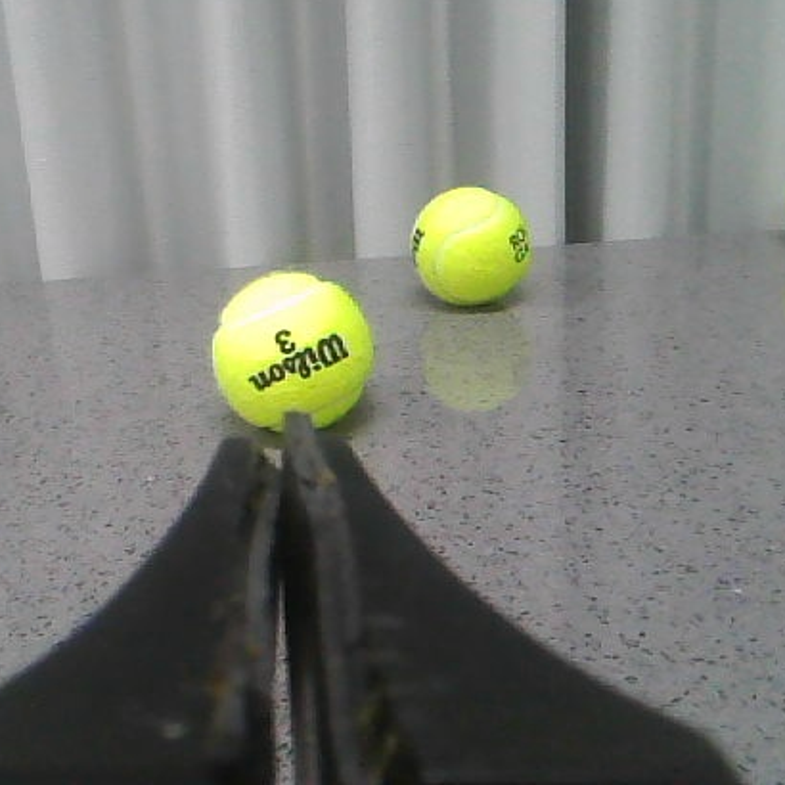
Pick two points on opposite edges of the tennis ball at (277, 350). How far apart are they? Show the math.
Physical span ≈ 6.8 cm
Opposite edges: (211, 350), (374, 350)
Apparent span = 374 - 211 = 163 px
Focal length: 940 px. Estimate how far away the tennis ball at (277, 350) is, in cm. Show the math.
Depth = focal length × physical span / apparent span = 940 × 6.8 / 163 = 39.2 cm
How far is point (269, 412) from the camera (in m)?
0.379
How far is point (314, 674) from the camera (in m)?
0.089
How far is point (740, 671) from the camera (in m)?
0.243
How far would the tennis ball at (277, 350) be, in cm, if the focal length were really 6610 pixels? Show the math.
Depth = focal length × physical span / apparent span = 6610 × 6.8 / 163 = 275.8 cm
